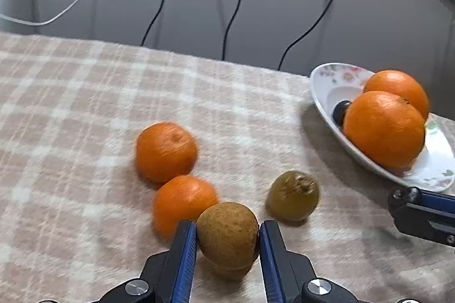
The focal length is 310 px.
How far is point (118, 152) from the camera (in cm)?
19.8
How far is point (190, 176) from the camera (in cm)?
16.6
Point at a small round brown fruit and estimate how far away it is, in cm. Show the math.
Location: (293, 196)
Opposite edges: (285, 221), (302, 172)
Span in pixels = √((302 - 285)² + (221 - 172)²) = 52 px
Actual span ≈ 3.3 cm
Distance from the camera = focal length × actual span / span in pixels = 310 × 3.3 / 52 = 19.7 cm
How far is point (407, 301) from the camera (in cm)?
6.6
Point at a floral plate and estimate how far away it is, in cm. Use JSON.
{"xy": [335, 83], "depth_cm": 30.6}
